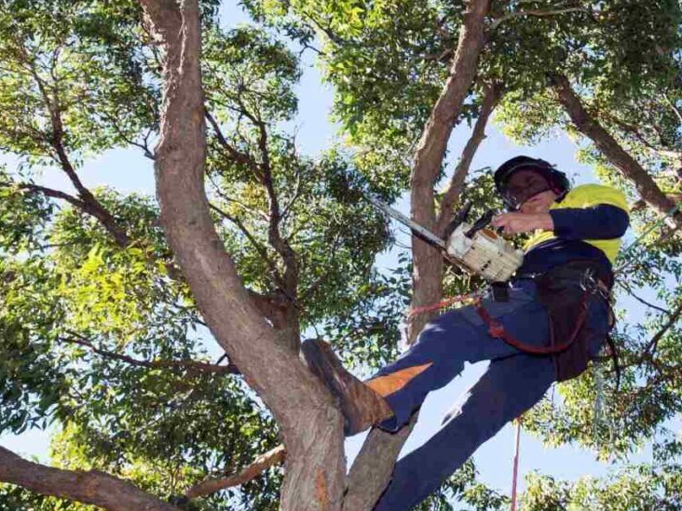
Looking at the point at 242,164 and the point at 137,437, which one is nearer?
the point at 137,437

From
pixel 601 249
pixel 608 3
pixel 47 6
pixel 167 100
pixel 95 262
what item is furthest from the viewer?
pixel 47 6

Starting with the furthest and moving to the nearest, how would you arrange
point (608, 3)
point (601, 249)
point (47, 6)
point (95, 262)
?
point (47, 6) > point (608, 3) > point (95, 262) > point (601, 249)

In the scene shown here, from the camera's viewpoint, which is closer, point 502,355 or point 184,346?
point 502,355

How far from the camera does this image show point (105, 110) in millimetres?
8919

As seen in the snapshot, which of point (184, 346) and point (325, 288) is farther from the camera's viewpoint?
point (325, 288)

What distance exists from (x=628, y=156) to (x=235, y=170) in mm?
4522

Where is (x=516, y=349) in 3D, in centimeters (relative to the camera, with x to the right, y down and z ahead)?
(85, 45, 404)

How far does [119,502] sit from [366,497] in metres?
1.32

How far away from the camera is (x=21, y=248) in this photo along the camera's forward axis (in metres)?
7.06

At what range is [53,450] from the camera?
860 cm

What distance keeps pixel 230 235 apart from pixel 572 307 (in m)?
5.62

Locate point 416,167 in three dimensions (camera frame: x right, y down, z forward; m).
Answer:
(0.44, -0.52, 4.93)

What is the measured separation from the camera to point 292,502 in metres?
2.92

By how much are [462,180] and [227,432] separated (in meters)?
3.51

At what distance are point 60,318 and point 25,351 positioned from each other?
586 millimetres

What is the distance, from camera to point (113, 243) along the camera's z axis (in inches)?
296

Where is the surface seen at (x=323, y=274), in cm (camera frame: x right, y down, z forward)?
(-18, 19, 867)

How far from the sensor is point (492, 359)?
13.8 ft

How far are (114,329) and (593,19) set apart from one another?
465cm

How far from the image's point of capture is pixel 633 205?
10.9 m

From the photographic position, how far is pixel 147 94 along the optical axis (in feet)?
29.2

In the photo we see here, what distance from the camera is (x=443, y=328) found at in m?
3.82
